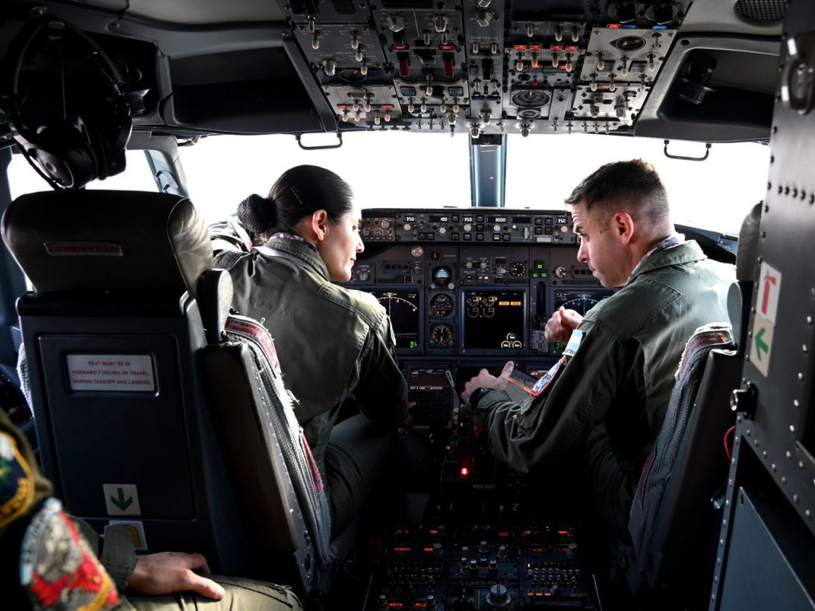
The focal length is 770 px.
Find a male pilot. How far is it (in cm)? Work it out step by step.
Location: (611, 346)
Endpoints: (565, 477), (662, 187)
Size in pixels = √((662 − 565)² + (477 − 187)²) = 306 px
Physical size ≈ 70.6 cm
Depth = focal length × physical size / size in pixels = 770 × 70.6 / 306 = 177.7 cm
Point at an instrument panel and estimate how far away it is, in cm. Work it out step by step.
Location: (473, 280)
Endpoints: (353, 272), (611, 290)
Size in pixels = √((611 − 353)² + (290 − 272)²) = 259 px
Physical size ≈ 91.2 cm
Depth = focal length × physical size / size in pixels = 770 × 91.2 / 259 = 271.1 cm
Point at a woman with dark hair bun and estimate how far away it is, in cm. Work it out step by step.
Location: (321, 321)
Endpoints: (284, 175), (361, 504)
Size in pixels = √((361 − 284)² + (504 − 175)²) = 338 px
Physical size ≈ 78.9 cm
Depth = focal length × physical size / size in pixels = 770 × 78.9 / 338 = 179.7 cm
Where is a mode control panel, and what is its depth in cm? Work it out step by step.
Location: (469, 226)
Endpoints: (364, 225), (573, 229)
Size in pixels = √((573 − 364)² + (229 − 225)²) = 209 px
Physical size ≈ 71.3 cm
Depth = focal length × physical size / size in pixels = 770 × 71.3 / 209 = 262.7 cm
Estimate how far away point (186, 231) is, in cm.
122.8
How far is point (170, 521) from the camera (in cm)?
137.0
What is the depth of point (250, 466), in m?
1.389
